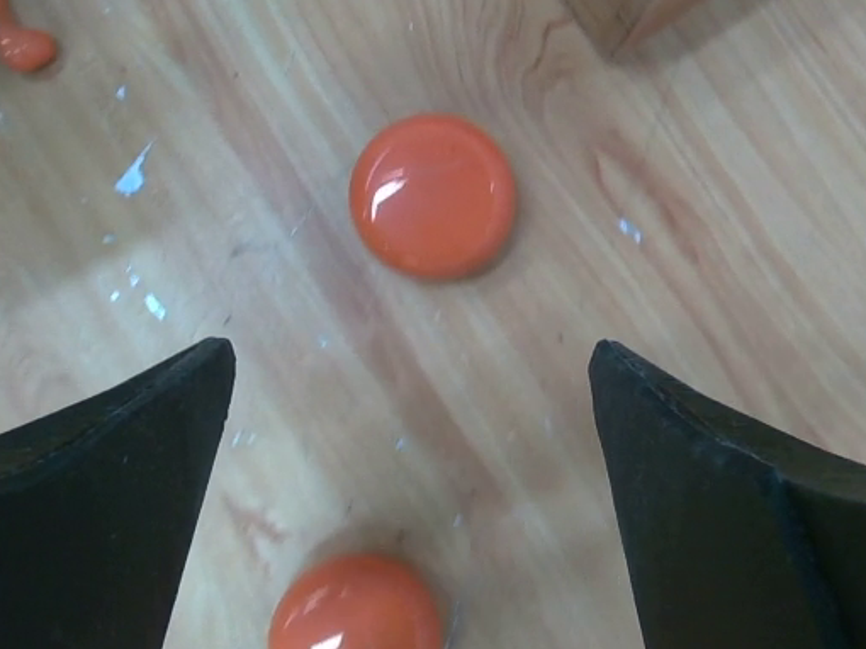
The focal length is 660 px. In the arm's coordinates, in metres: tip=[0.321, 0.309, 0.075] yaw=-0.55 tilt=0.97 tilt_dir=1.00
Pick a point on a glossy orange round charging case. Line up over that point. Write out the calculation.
Glossy orange round charging case: pixel (433, 199)
Going straight down, the gripper lands at: (413, 353)
Error right in the image ≈ 0.007 m
Error up in the image ≈ 0.044 m
Image right, in the arm's axes = (cos(yaw), sin(yaw)) = (cos(-0.55), sin(-0.55)) = (0.853, -0.523)
Image up, in the arm's axes = (-sin(yaw), cos(yaw)) = (0.523, 0.853)
Move = error right * image right + error up * image up = 0.007 * (0.853, -0.523) + 0.044 * (0.523, 0.853) = (0.029, 0.034) m
Goal = tip + move = (0.321, 0.309) + (0.029, 0.034) = (0.350, 0.343) m
Length of the move = sqrt(0.029^2 + 0.034^2) = 0.045 m
Lined up already (within 0.02 m)? 0.045 >= 0.02, so no
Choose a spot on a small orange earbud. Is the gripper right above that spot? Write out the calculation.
Small orange earbud: pixel (26, 50)
Going straight down, the gripper lands at: (413, 353)
Error right in the image ≈ -0.120 m
Error up in the image ≈ 0.094 m
Image right, in the arm's axes = (cos(yaw), sin(yaw)) = (cos(-0.55), sin(-0.55)) = (0.853, -0.523)
Image up, in the arm's axes = (-sin(yaw), cos(yaw)) = (0.523, 0.853)
Move = error right * image right + error up * image up = -0.120 * (0.853, -0.523) + 0.094 * (0.523, 0.853) = (-0.053, 0.143) m
Goal = tip + move = (0.321, 0.309) + (-0.053, 0.143) = (0.268, 0.452) m
Length of the move = sqrt((-0.053)^2 + 0.143^2) = 0.153 m
Lined up (within 0.02 m)? 0.153 >= 0.02, so no
